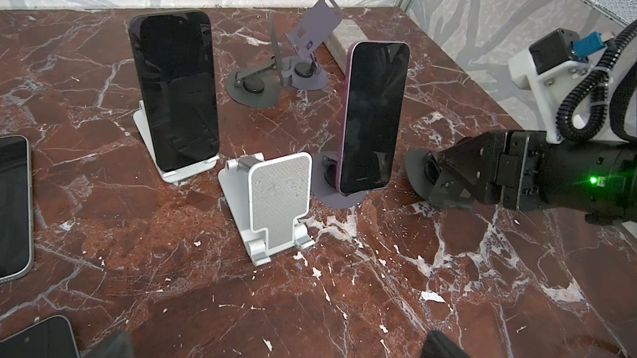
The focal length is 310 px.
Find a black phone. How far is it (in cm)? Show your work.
Position in the image: (170, 38)
Edge pixels: (166, 13), (196, 162)
Span in the image = √((196 - 166)² + (162 - 13)²) = 152 px
Real span ≈ 14.3 cm
Depth = focal length × real span / span in the image = 310 × 14.3 / 152 = 29.2 cm
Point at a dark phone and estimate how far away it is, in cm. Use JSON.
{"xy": [377, 59], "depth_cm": 29.8}
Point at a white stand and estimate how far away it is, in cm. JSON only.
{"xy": [265, 187], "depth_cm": 27.6}
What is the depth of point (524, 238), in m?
0.421
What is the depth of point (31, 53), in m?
0.409
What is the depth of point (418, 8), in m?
0.784
